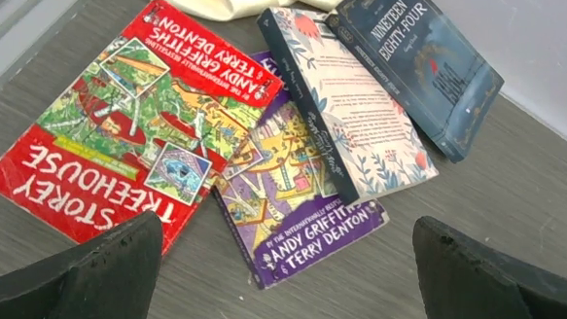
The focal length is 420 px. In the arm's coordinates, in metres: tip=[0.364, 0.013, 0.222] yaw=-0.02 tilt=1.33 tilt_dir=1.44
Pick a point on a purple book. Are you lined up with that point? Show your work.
Purple book: pixel (292, 222)
Going straight down, the gripper lands at: (185, 297)
Offset right in the image ≈ 0.078 m
Offset up in the image ≈ 0.062 m
Image right, in the arm's axes = (cos(yaw), sin(yaw)) = (cos(-0.02), sin(-0.02)) = (1.000, -0.020)
Image up, in the arm's axes = (-sin(yaw), cos(yaw)) = (0.020, 1.000)
Move = offset right · image right + offset up · image up = 0.078 · (1.000, -0.020) + 0.062 · (0.020, 1.000) = (0.079, 0.060) m
Target = tip + move = (0.364, 0.013) + (0.079, 0.060) = (0.443, 0.073) m
Distance to move = √(0.079² + 0.060²) = 0.099 m
Lined up (within 0.02 m)? 0.099 ≥ 0.02, so no
